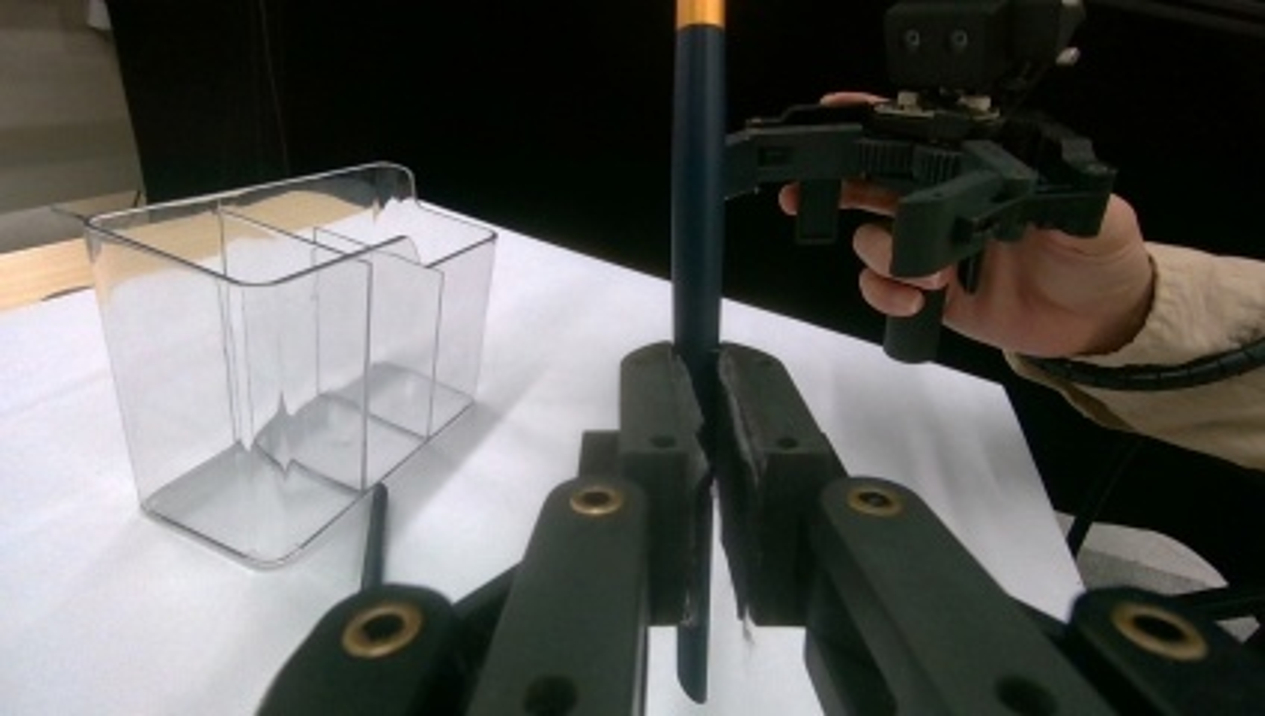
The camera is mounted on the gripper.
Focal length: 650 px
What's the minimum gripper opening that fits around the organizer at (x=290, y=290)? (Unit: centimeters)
12.6 centimeters
